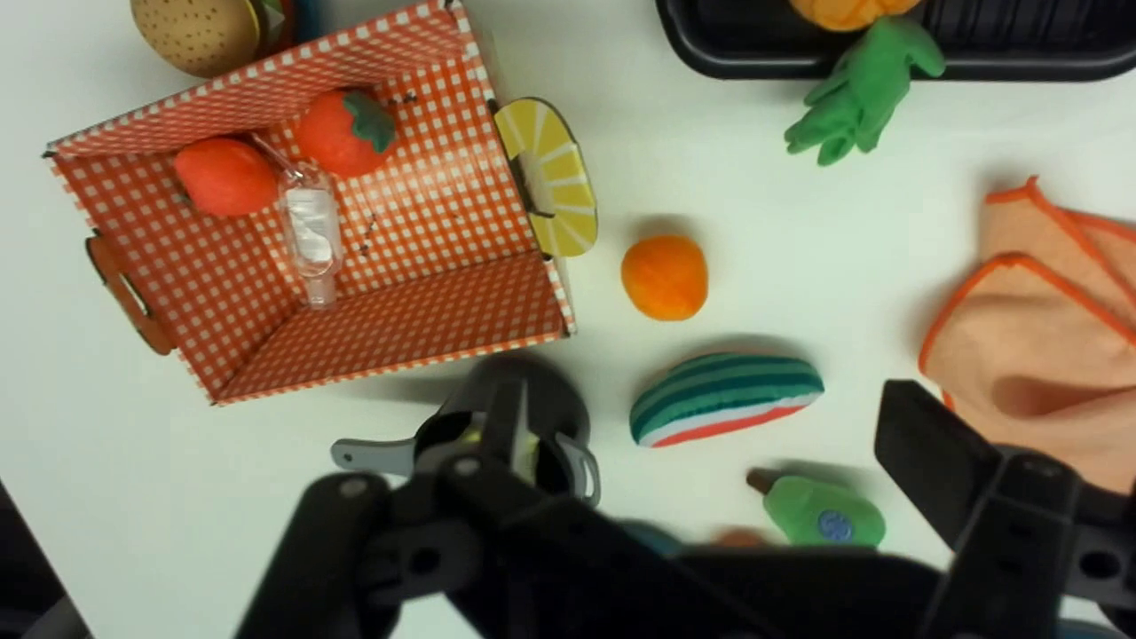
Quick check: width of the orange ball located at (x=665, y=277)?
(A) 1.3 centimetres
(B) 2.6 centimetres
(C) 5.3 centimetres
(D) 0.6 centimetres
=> C
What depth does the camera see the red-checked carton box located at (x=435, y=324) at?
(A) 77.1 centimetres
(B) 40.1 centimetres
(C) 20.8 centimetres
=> B
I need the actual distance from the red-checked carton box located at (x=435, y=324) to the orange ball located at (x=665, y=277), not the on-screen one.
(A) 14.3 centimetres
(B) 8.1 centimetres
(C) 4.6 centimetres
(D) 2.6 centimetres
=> A
